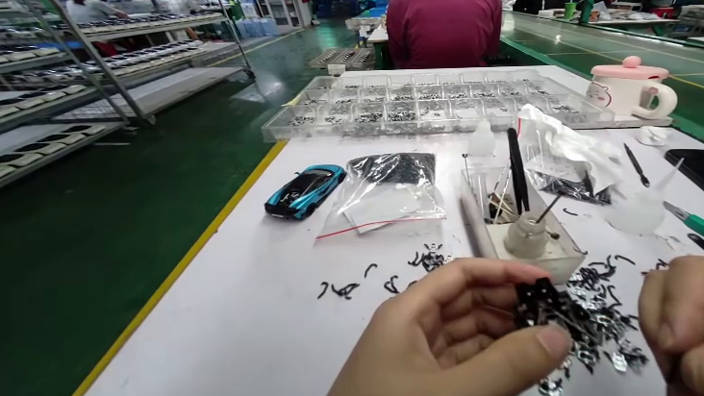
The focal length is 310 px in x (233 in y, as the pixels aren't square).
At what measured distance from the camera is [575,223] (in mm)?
267

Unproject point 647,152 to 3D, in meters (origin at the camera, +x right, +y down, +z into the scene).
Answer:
(0.389, -0.068, 0.326)

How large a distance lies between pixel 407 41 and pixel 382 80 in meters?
0.523

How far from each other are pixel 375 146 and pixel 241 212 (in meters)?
0.189

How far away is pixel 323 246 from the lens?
0.301 metres

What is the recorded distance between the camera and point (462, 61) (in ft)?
3.096

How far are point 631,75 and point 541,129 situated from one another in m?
0.265

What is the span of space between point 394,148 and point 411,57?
86.1cm

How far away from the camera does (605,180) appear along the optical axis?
10.85 inches

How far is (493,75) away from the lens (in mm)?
567

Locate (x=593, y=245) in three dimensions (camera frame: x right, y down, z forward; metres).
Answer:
(0.206, 0.059, 0.246)

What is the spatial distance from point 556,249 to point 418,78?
1.814 ft

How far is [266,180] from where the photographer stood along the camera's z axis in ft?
1.290

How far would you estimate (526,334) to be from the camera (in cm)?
12.5

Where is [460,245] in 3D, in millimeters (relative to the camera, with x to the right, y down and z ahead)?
(94, 55, 273)

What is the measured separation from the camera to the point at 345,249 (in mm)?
293

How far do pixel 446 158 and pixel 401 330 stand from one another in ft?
0.941

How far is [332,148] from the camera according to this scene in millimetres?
435
